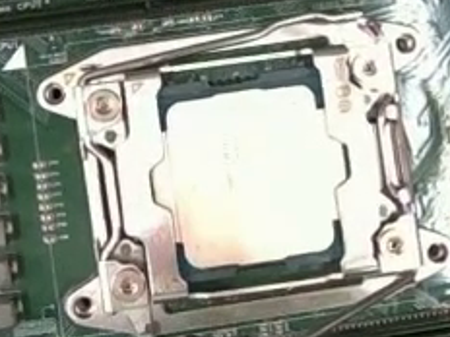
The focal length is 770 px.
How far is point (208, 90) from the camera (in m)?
0.20
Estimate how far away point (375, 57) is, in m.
0.20
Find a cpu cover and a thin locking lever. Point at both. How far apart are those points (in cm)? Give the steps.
Cpu cover: pixel (117, 212), depth ≈ 19.6 cm
Thin locking lever: pixel (344, 316), depth ≈ 20.0 cm
Difference across the image ≈ 6.5 cm
Depth difference = 20.0 - 19.6 = 0.4 cm
Distance = √(difference across the image² + depth difference²) = √(6.5² + 0.4²) = 6.5 cm
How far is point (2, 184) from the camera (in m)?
0.20
